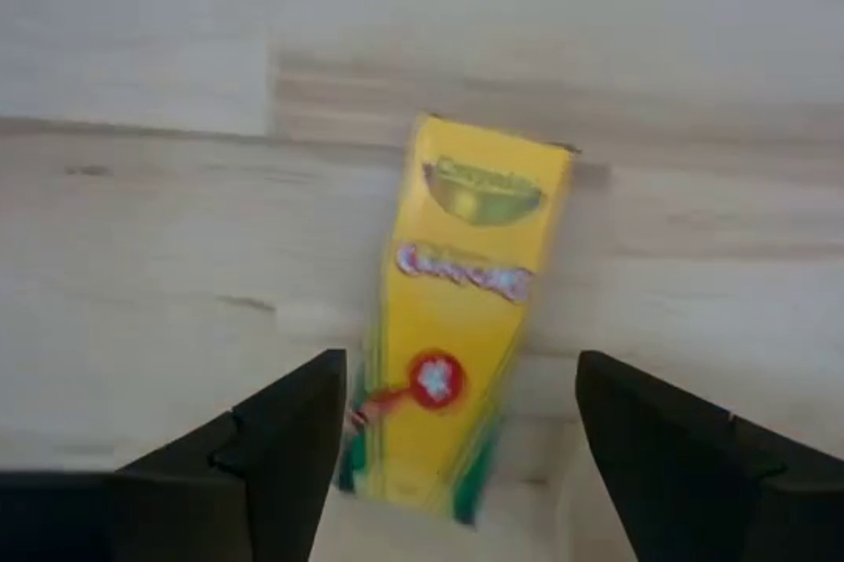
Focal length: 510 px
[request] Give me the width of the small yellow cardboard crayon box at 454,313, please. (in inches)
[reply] 1.4 inches
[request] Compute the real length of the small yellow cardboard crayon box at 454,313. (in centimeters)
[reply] 9.3 centimeters
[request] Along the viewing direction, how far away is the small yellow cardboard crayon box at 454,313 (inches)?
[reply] 4.8 inches
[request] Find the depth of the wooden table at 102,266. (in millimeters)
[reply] 138 millimeters
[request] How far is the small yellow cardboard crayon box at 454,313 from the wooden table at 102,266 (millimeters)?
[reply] 97 millimeters
